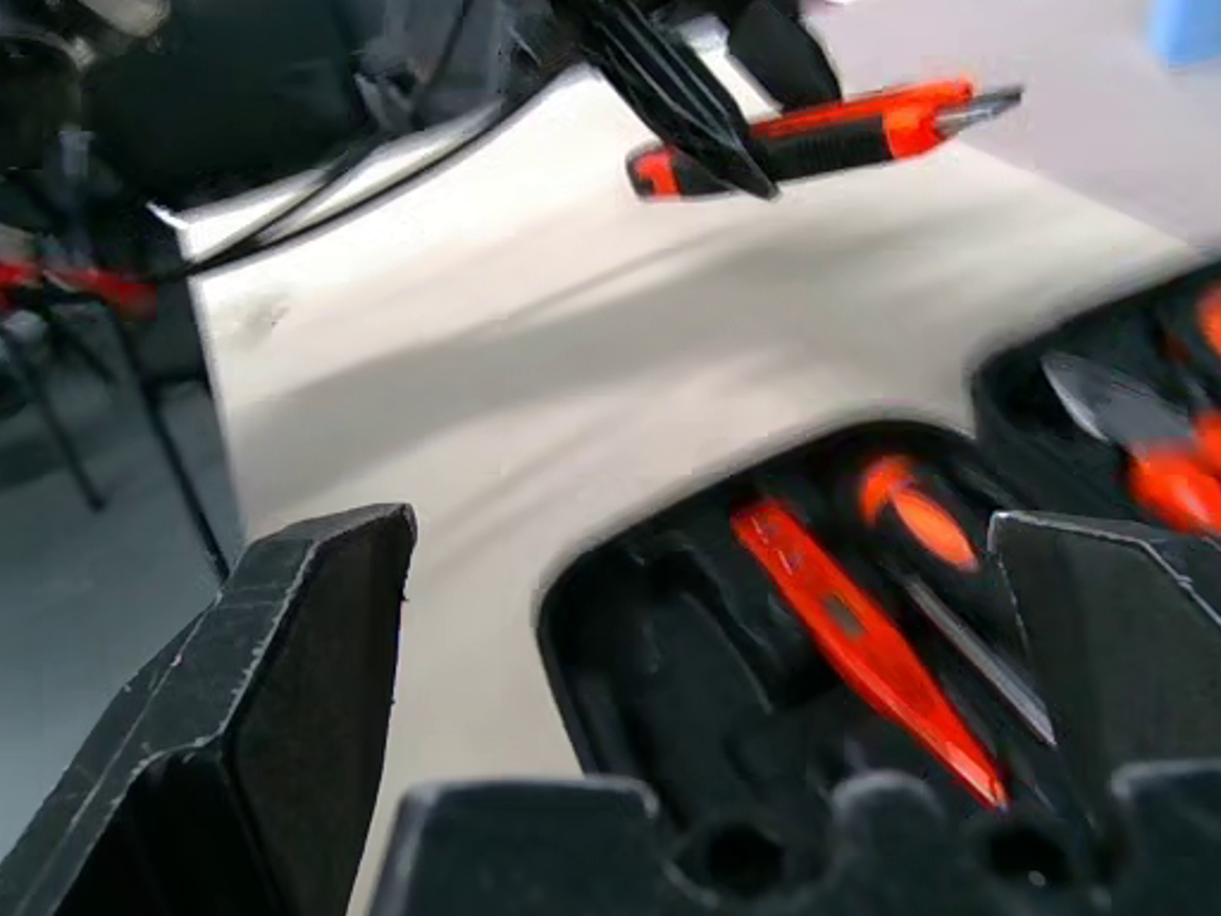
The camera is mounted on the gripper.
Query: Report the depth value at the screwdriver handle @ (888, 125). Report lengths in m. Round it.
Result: 0.27 meters.
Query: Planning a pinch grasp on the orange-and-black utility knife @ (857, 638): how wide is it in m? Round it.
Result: 0.02 meters.
